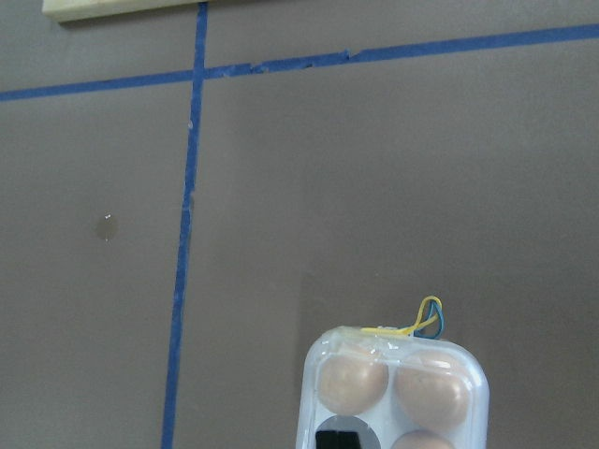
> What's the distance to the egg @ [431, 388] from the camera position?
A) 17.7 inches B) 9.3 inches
B) 9.3 inches
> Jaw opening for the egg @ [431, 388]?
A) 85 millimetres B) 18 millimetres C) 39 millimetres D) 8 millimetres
C) 39 millimetres
